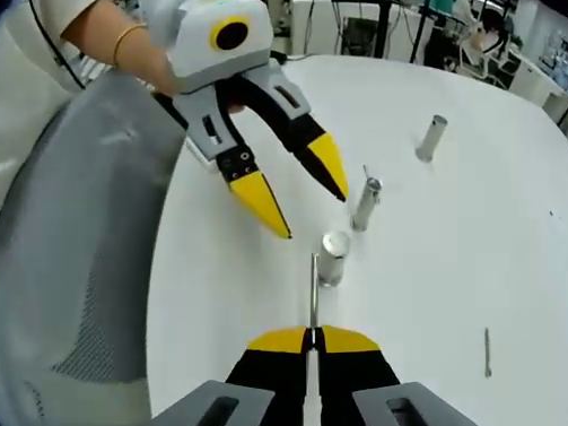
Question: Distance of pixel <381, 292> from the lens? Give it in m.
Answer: Roughly 0.188 m.

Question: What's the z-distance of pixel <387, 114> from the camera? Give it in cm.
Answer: I'd estimate 33.0 cm.

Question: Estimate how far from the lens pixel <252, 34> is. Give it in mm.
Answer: Pixel <252, 34> sits about 127 mm away.

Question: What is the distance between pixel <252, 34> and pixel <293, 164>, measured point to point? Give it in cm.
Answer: Around 16.6 cm.

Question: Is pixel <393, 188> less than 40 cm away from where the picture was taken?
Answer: yes

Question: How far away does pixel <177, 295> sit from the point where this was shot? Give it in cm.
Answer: That's 19.7 cm.

